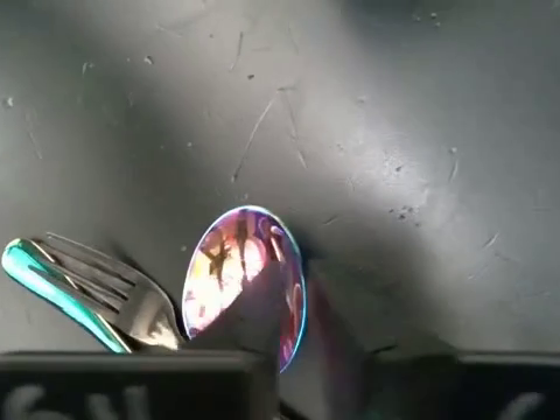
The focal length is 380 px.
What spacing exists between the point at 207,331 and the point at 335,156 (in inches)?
3.18

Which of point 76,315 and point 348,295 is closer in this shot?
point 348,295

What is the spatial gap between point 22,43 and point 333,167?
0.150 meters

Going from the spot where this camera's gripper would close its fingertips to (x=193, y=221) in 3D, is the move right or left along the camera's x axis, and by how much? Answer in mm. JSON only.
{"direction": "left", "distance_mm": 36}

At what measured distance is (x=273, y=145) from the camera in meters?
0.134

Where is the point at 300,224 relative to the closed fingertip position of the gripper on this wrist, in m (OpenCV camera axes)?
(0.003, -0.014, 0.021)

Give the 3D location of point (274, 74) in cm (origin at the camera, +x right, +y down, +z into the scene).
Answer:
(-0.2, -4.9, 13.6)

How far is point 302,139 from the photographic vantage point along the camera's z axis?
132 mm

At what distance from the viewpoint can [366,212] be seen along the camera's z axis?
0.126 m

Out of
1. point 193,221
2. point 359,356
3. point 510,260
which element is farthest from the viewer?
point 193,221

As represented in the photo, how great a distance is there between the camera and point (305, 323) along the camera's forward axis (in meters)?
0.121

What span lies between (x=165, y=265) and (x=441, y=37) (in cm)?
12.3

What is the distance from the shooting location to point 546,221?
0.376ft

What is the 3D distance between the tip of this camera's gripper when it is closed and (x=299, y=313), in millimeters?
16

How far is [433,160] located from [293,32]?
66 mm

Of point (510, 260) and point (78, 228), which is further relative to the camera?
point (78, 228)

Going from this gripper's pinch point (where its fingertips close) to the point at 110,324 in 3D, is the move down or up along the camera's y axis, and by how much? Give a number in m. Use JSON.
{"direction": "down", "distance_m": 0.021}

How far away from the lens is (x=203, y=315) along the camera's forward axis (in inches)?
4.85

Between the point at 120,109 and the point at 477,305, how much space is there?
14.5cm

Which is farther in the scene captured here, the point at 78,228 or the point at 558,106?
the point at 78,228

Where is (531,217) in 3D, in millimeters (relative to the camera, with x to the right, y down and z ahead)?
(74, 2, 116)

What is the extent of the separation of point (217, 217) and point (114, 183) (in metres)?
0.046

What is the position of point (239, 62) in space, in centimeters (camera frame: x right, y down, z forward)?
(-1.5, -5.4, 13.9)

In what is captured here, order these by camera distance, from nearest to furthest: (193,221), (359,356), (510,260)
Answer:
1. (359,356)
2. (510,260)
3. (193,221)

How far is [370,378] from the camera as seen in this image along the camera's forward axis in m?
0.062

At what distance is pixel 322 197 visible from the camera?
12.9cm

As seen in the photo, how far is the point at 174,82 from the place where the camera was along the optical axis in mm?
145
